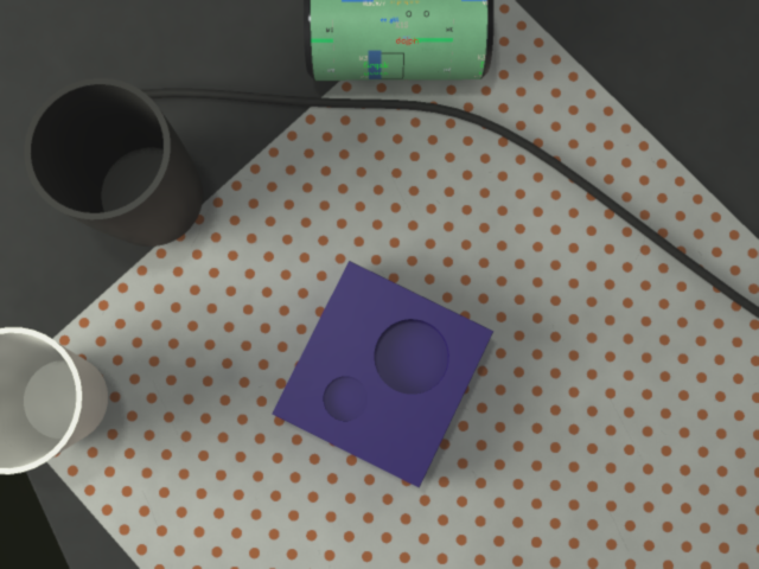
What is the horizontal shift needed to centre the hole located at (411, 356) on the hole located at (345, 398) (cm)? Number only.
5.0

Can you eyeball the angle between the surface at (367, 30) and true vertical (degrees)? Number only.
65

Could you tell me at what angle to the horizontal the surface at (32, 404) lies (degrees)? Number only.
0

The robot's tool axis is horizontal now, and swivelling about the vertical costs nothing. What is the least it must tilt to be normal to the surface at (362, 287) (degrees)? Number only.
90

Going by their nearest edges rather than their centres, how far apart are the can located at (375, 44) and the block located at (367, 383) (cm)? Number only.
12.5

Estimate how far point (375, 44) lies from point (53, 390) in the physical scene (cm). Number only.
31.3

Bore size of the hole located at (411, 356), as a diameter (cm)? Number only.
4.8

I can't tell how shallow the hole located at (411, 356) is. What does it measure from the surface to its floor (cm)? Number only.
0.9

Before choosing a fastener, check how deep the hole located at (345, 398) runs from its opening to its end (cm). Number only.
0.4

